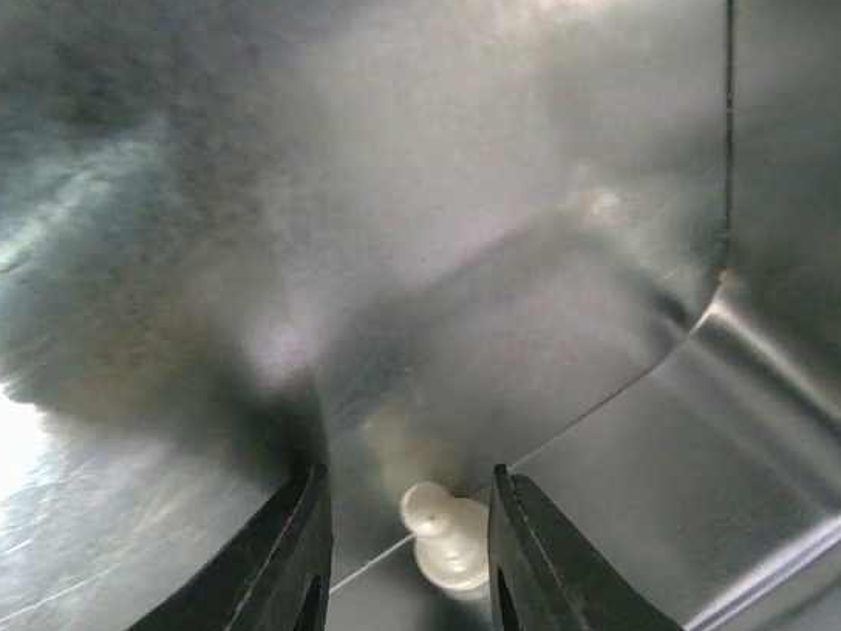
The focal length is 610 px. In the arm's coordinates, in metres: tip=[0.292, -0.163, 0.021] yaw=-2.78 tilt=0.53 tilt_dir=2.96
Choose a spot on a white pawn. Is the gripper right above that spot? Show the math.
White pawn: pixel (464, 526)
Spot straight below the gripper: (388, 463)
Gap right in the picture ≈ -0.001 m
Gap up in the picture ≈ 0.018 m (measured parallel to the ground, though from here the point appears below the landing spot)
Picture right, in the arm's axes = (cos(yaw), sin(yaw)) = (cos(-2.78), sin(-2.78)) = (-0.935, -0.354)
Picture up, in the arm's axes = (-sin(yaw), cos(yaw)) = (0.354, -0.935)
Move = gap right · picture right + gap up · picture up = -0.001 · (-0.935, -0.354) + 0.018 · (0.354, -0.935) = (0.007, -0.016) m
Goal = tip + move = (0.292, -0.163) + (0.007, -0.016) = (0.299, -0.179) m
Length of the move = √(0.007² + (-0.016)²) = 0.017 m
Lined up (within 0.02 m)? 0.017 < 0.02, so yes
